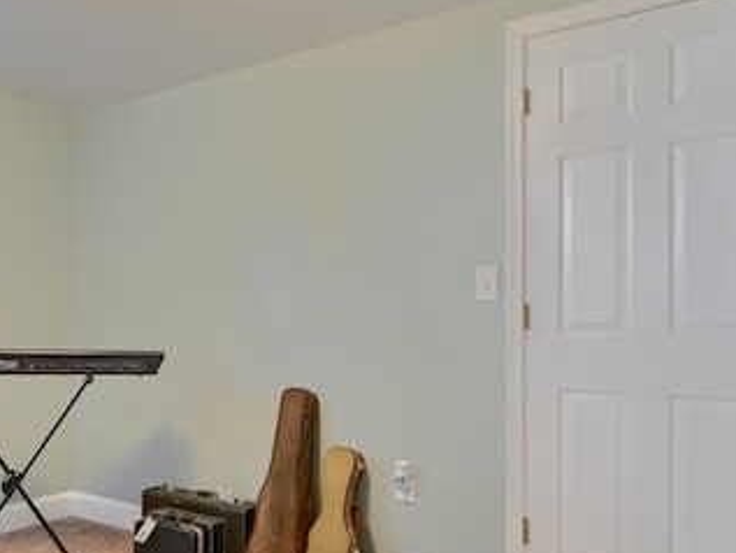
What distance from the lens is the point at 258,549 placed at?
9.17 ft

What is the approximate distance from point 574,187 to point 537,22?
588 millimetres

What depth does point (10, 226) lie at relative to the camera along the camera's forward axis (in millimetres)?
3441

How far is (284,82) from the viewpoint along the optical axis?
3124mm

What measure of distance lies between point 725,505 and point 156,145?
9.20 feet

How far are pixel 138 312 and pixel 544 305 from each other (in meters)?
2.01

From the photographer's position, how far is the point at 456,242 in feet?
8.93

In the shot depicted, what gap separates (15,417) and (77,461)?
462 millimetres

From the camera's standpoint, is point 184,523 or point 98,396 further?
point 98,396

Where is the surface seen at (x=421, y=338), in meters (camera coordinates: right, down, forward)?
(0.19, 0.24, 2.77)

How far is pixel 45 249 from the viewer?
3.62 m

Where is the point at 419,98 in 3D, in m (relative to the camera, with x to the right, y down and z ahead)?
(0.18, -0.67, 2.82)

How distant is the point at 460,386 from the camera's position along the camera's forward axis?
2.69 meters

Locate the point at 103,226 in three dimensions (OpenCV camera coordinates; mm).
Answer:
(-1415, -265, 3670)

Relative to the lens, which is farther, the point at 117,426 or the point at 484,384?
the point at 117,426

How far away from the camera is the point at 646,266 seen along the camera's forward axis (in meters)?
2.44

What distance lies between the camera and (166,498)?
122 inches

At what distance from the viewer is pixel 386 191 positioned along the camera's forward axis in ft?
9.41

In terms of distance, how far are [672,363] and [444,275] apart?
0.80m

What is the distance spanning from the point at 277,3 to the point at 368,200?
81 centimetres

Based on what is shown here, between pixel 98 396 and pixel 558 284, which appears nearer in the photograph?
pixel 558 284
